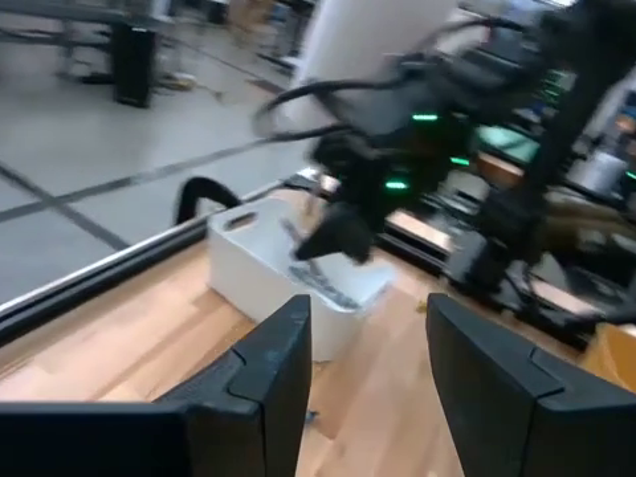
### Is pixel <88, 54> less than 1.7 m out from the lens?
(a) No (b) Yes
(a)

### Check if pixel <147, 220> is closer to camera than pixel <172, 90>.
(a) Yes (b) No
(a)

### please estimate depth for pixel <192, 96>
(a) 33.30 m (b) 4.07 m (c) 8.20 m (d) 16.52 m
(b)

